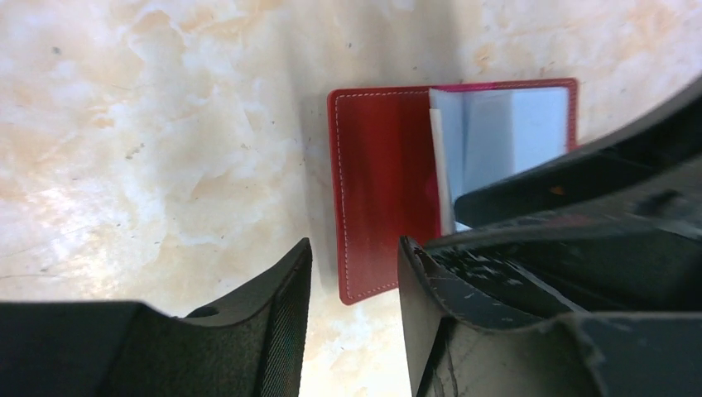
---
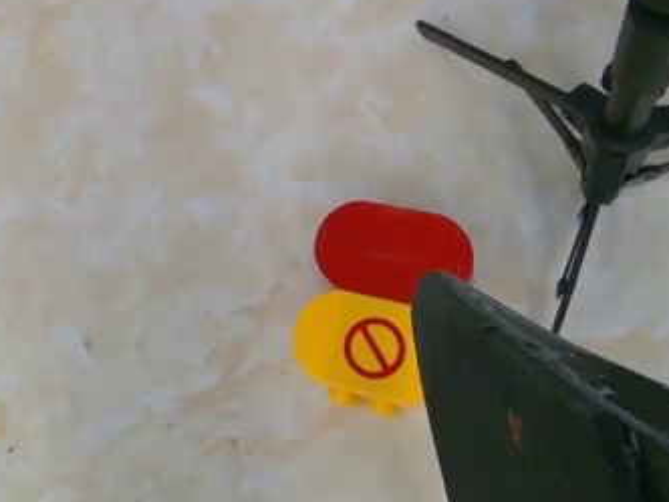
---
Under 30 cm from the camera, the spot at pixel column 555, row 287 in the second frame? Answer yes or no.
no
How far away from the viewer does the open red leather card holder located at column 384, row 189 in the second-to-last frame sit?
18.6 cm
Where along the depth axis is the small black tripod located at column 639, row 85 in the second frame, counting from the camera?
27.2 cm
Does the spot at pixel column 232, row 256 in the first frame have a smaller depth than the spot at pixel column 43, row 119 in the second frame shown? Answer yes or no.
yes
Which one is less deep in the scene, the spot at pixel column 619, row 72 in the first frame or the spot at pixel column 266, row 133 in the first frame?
the spot at pixel column 266, row 133 in the first frame
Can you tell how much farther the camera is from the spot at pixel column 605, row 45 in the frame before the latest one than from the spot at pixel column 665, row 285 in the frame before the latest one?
12.7 cm
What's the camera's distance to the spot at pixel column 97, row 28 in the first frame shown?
13.8 cm
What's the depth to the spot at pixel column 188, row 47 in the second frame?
43.7 cm
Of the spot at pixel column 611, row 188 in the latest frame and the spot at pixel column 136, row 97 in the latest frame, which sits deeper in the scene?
the spot at pixel column 136, row 97 in the latest frame
